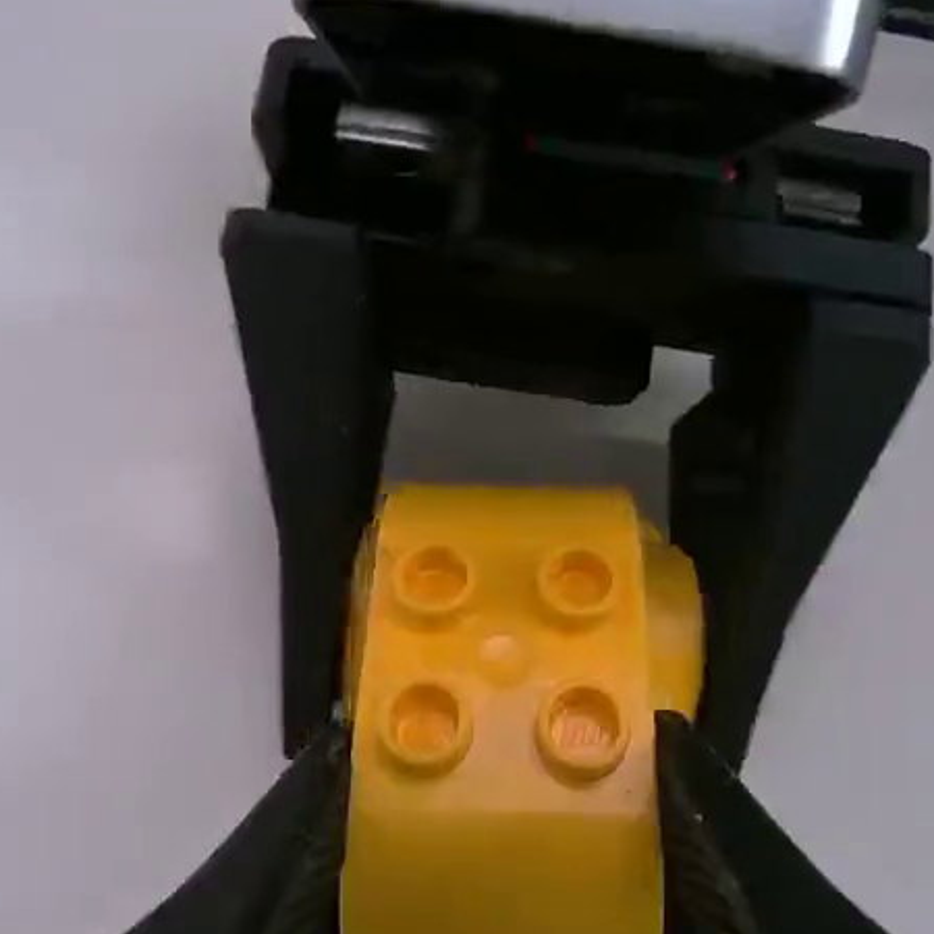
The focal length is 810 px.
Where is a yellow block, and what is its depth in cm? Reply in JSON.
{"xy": [528, 625], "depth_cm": 9.2}
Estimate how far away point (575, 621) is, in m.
0.090
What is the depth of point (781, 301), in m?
0.116
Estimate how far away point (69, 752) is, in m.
0.137
